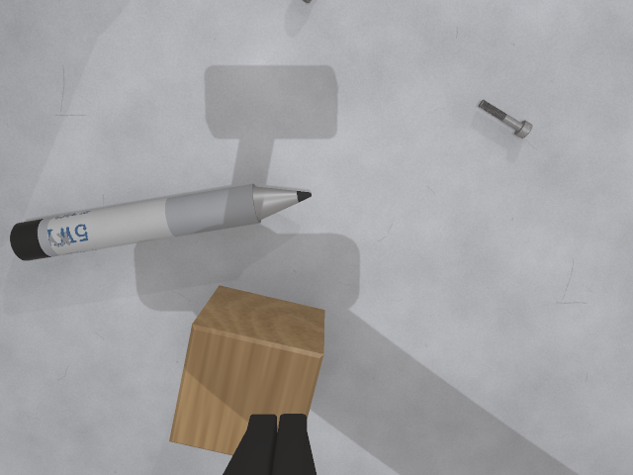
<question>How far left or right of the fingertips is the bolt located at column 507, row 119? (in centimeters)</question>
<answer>9.6 to the right</answer>
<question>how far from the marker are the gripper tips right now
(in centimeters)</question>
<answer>13.7</answer>
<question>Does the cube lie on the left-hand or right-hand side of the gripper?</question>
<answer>left</answer>
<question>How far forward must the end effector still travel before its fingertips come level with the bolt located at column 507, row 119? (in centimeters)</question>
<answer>12.4</answer>
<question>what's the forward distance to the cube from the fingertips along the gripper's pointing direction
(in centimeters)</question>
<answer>7.9</answer>
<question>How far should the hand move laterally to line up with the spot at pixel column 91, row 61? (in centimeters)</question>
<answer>9.6 to the left</answer>
